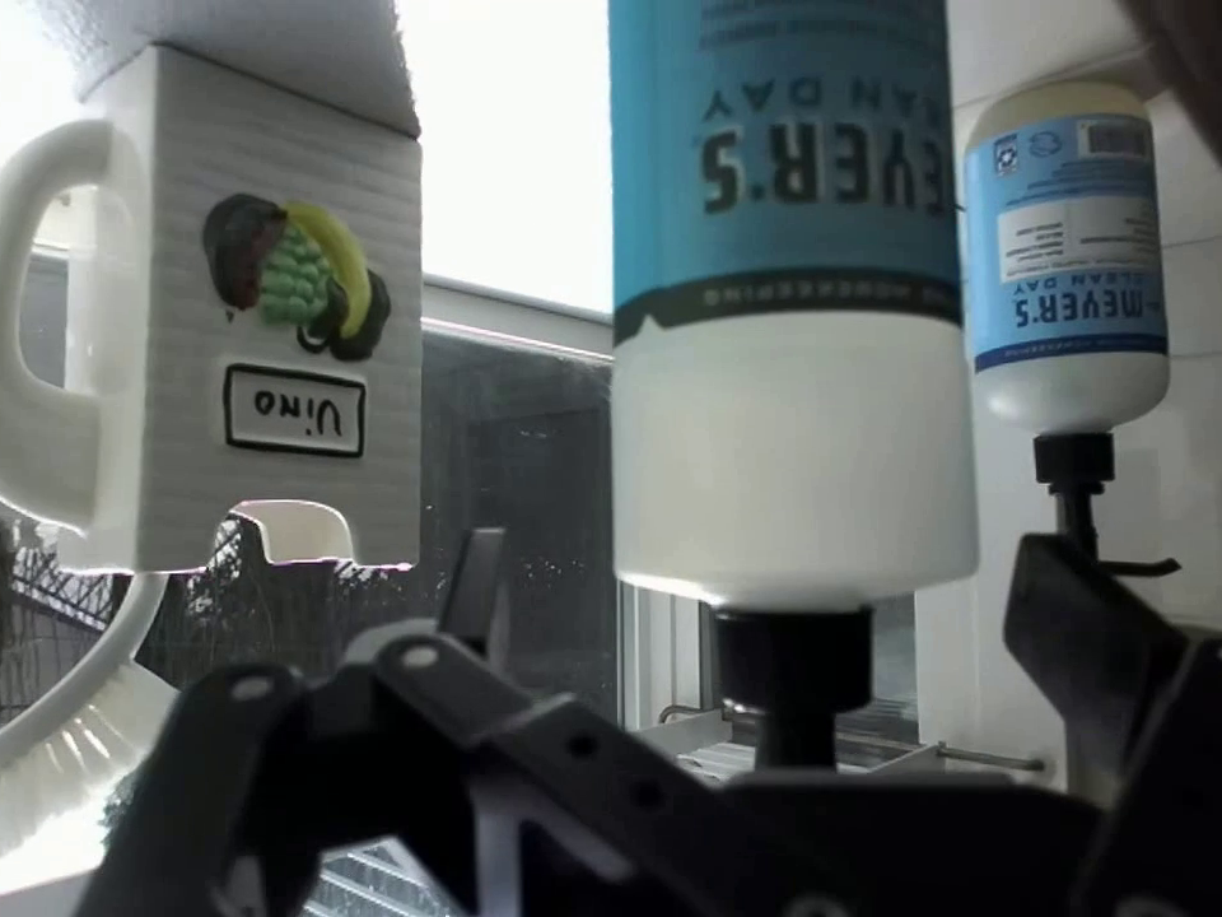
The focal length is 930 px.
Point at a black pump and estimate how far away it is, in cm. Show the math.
Pixel: (793, 657)
Endpoints: (723, 688), (871, 688)
Size in pixels = 871 - 723 = 148 px
True size: about 2.5 cm
Distance = focal length * true size / size in pixels = 930 * 2.5 / 148 = 15.7 cm
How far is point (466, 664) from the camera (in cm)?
11.4
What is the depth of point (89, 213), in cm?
33.0
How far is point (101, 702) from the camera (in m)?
0.288
